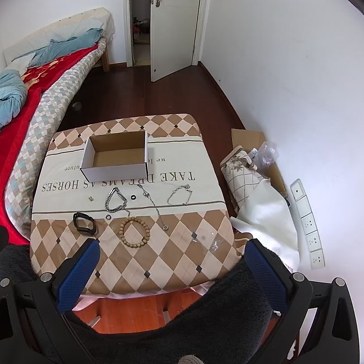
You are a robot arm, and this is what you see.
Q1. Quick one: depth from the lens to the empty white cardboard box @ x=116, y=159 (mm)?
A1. 503mm.

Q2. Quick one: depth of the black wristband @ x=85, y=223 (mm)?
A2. 393mm.

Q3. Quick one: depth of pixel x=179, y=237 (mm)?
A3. 405mm.

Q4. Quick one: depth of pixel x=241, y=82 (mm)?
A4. 1147mm.

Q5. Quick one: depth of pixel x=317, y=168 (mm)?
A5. 600mm.

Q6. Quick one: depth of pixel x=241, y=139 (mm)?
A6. 925mm.

